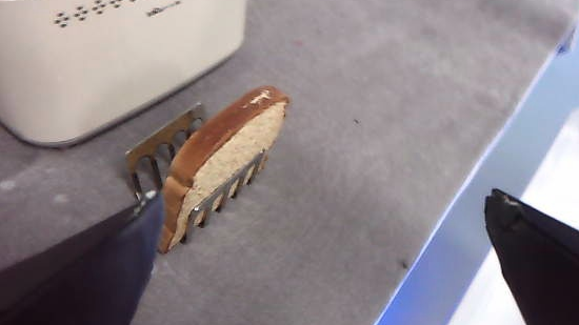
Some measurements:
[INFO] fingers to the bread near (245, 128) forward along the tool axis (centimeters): 18
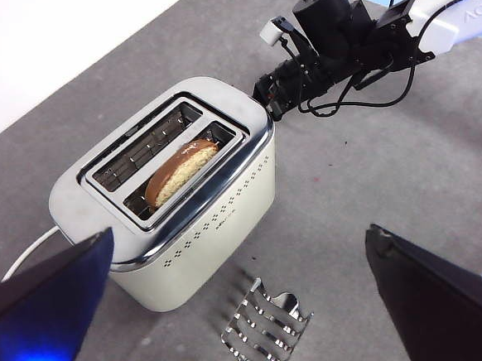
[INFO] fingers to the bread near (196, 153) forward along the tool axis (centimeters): 27
